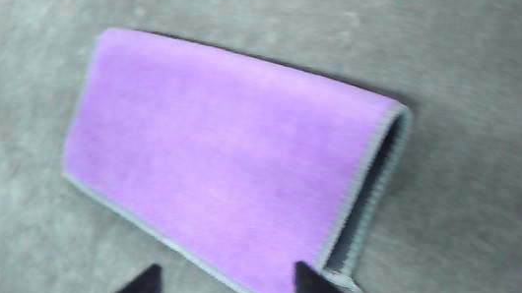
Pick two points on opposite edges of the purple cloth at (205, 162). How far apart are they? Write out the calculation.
Physical size ≈ 13.0 cm
Endpoints: (164, 241), (259, 60)
Size in the image = √((259 − 164)² + (241 − 60)²) = 204 px
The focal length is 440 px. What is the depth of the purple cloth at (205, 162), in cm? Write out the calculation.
Depth = focal length × physical size ÷ size in the image = 440 × 13.0 ÷ 204 = 28.0 cm
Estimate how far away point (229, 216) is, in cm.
26.6
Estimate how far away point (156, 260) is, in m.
0.303
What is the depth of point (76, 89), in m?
0.380
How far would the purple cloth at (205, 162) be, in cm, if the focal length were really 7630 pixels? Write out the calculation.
Depth = focal length × physical size ÷ size in the image = 7630 × 13.0 ÷ 204 = 486.2 cm
